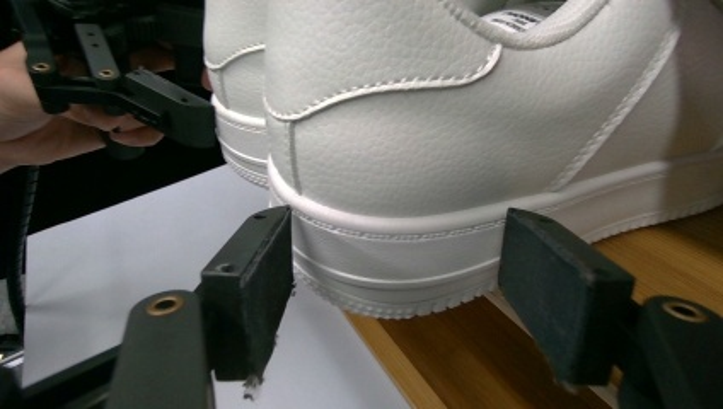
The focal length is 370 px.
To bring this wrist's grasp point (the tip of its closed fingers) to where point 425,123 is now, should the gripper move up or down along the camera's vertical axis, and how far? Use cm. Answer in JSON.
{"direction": "up", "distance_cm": 3.1}

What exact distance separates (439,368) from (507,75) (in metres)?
0.260

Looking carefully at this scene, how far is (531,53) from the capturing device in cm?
9.9

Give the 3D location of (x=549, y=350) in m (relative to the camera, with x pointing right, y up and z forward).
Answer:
(0.041, -0.031, 0.080)

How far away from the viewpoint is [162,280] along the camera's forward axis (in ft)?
1.313

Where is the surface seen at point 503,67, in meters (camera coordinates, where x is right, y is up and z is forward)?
(0.038, 0.037, 0.098)

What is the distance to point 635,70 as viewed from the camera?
106 millimetres

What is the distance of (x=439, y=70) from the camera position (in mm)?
97

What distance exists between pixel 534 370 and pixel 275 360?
21.3 centimetres

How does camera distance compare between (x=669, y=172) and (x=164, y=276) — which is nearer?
(x=669, y=172)

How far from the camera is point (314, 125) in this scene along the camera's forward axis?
0.351 ft

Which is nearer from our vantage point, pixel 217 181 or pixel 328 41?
pixel 328 41

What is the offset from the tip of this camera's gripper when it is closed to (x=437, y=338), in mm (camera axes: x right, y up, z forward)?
(58, -106, 205)

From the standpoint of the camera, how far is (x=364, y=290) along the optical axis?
10.5 cm

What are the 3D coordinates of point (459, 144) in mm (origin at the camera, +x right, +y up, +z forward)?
(28, 17, 104)

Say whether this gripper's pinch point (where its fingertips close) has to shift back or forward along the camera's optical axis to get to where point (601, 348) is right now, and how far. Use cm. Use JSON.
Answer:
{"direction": "back", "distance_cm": 4.2}

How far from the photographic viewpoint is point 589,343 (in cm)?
7.0

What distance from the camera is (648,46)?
0.340ft

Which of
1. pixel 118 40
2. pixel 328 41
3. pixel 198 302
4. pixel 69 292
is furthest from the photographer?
pixel 69 292

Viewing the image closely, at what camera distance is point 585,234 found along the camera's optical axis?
0.405 feet

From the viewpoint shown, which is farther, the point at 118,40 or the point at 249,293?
the point at 118,40

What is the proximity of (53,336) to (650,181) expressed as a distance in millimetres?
476

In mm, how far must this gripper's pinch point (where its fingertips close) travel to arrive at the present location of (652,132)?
91

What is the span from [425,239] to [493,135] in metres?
0.036

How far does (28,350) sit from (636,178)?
0.484m

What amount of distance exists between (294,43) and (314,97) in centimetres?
1.6

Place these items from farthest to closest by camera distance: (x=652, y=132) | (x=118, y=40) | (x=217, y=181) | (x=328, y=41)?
(x=217, y=181) → (x=118, y=40) → (x=652, y=132) → (x=328, y=41)
